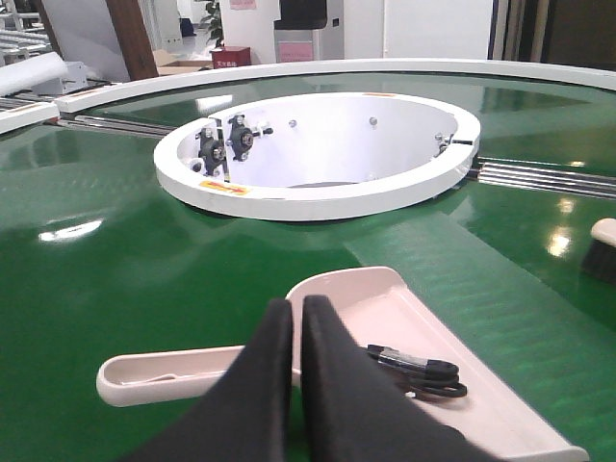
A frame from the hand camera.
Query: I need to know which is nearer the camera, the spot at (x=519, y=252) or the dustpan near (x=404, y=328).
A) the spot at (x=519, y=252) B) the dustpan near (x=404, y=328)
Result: B) the dustpan near (x=404, y=328)
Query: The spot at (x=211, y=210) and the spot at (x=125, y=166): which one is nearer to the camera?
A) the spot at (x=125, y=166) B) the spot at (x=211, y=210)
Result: B) the spot at (x=211, y=210)
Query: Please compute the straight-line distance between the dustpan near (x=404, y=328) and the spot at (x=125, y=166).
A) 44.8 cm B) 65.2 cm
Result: B) 65.2 cm
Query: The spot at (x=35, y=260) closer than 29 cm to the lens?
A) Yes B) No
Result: B) No
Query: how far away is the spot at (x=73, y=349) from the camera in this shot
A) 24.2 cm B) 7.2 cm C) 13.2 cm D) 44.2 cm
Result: D) 44.2 cm
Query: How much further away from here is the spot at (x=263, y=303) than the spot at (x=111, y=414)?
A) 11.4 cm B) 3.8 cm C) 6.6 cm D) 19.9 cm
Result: A) 11.4 cm
